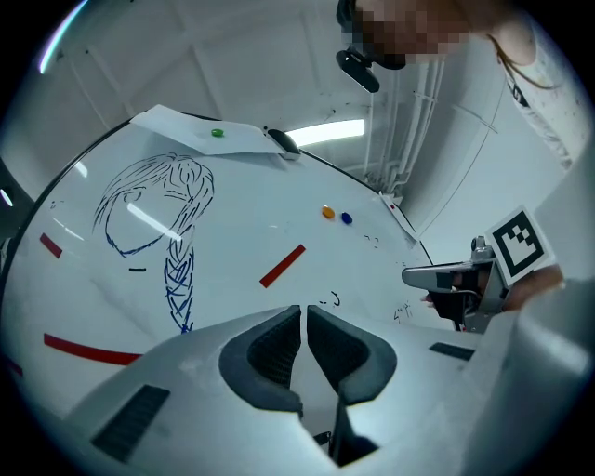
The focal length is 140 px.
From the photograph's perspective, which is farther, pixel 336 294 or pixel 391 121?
pixel 391 121

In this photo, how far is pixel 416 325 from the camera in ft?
0.738

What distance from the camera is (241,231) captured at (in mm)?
162

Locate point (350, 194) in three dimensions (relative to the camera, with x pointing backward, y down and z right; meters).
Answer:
(-0.408, -0.131, 0.153)

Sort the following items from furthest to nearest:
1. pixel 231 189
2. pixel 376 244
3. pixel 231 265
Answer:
pixel 376 244, pixel 231 189, pixel 231 265

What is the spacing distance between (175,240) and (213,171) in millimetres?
133

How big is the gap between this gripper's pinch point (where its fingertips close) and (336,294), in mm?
82

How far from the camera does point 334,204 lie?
0.314 m

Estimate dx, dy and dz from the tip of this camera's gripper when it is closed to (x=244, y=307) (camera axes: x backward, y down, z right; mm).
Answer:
(-8, 12, -60)

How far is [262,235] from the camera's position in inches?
6.83

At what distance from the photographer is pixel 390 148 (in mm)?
1836

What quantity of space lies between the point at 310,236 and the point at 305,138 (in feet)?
5.129

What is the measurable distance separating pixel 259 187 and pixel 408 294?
396mm

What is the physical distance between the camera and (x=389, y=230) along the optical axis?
419 millimetres

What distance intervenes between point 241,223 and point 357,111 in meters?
2.650

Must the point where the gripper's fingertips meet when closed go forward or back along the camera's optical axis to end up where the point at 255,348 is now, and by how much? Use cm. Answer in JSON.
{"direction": "back", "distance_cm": 5.2}

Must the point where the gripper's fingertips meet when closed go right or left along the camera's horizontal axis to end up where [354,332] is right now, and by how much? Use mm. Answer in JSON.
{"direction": "right", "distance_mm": 22}

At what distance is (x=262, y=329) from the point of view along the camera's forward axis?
71 millimetres

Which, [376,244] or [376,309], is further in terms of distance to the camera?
[376,244]

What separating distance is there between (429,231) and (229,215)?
3133 millimetres

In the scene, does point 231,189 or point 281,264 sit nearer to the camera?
point 281,264

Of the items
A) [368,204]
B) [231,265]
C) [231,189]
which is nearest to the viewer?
[231,265]

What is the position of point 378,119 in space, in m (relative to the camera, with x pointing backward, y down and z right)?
(-1.669, -1.884, 1.254)

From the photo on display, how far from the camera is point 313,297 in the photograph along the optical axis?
0.159m

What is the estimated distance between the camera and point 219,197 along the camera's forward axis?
172mm

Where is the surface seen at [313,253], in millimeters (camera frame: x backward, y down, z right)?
(-200, 23, 20)

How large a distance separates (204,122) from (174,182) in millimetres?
263
